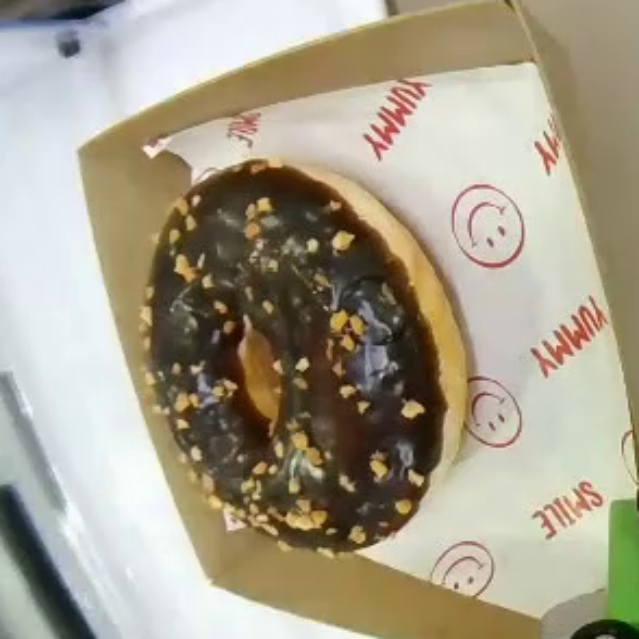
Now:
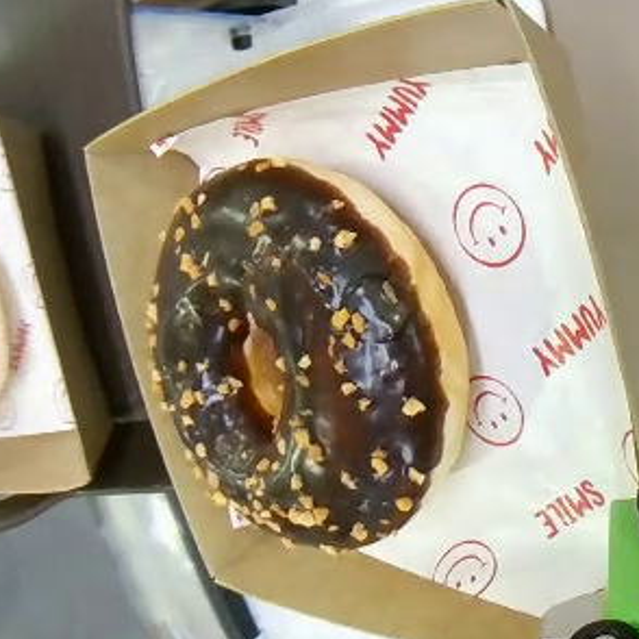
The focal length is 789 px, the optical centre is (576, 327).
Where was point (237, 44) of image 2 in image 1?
[66, 51]
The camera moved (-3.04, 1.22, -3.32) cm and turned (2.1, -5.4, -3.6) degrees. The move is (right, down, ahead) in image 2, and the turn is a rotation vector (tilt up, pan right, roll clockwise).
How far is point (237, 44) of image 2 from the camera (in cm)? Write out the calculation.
Match in image 1: (66, 51)
Lens distortion: too large to triangulate
Depth by eye ≈ 37.2 cm
